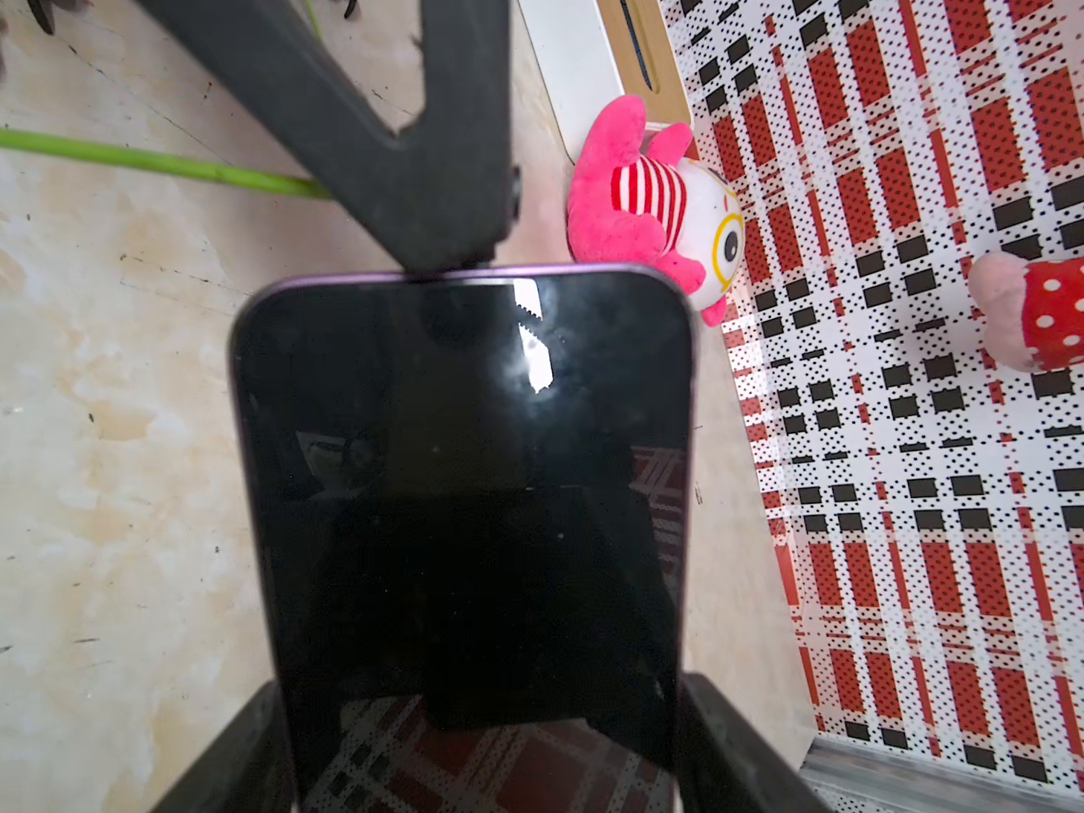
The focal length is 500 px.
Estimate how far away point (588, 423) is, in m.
0.08
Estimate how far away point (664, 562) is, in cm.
8.2
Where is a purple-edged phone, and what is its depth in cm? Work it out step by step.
Pixel: (464, 503)
Endpoints: (261, 578), (683, 578)
Apparent span = 683 - 261 = 422 px
Real span ≈ 6.9 cm
Distance = focal length × real span / apparent span = 500 × 6.9 / 422 = 8.2 cm
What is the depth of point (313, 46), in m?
0.06
